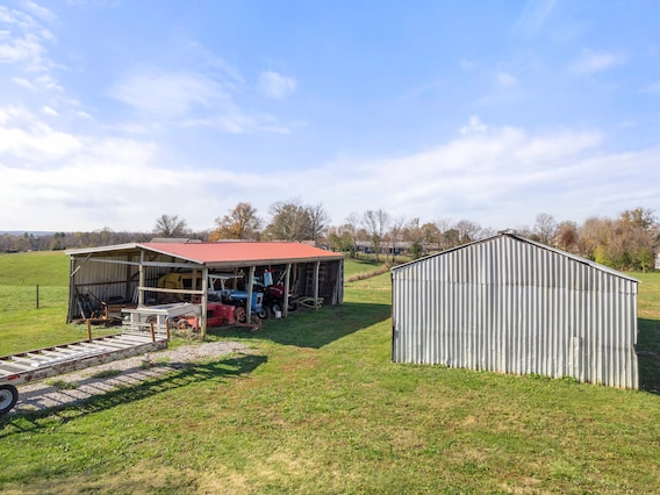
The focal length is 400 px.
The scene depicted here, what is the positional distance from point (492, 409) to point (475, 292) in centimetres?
325

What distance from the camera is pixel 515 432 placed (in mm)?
6472

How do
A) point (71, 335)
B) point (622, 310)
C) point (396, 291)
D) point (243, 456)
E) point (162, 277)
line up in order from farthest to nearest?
point (162, 277) > point (71, 335) > point (396, 291) > point (622, 310) > point (243, 456)

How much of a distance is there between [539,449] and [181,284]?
49.7ft

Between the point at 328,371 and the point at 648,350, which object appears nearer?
the point at 328,371

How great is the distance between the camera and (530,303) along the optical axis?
944 cm

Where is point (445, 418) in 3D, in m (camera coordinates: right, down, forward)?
(2.05, 3.03, 7.00)

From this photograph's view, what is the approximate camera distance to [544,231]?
237 feet

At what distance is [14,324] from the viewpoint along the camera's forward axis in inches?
610

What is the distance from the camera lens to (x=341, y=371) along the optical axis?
9903mm

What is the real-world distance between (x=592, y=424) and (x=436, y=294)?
4.37 metres

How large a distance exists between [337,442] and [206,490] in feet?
6.77

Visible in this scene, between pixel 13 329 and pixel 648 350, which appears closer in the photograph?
pixel 648 350

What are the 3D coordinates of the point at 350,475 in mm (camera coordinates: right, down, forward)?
(266, 2969, 5157)

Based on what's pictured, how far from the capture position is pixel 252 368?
10073 millimetres

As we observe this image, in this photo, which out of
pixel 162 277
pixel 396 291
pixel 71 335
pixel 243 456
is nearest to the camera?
pixel 243 456

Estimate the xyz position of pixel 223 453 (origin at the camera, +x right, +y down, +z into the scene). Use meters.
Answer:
(-1.53, 2.97, 5.72)

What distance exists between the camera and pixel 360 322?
1688cm

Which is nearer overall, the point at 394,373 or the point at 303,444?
the point at 303,444

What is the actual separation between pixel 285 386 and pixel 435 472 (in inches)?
167

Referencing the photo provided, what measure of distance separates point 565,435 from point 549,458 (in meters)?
1.02

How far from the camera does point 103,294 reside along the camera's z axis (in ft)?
58.0

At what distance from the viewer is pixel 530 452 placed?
228 inches
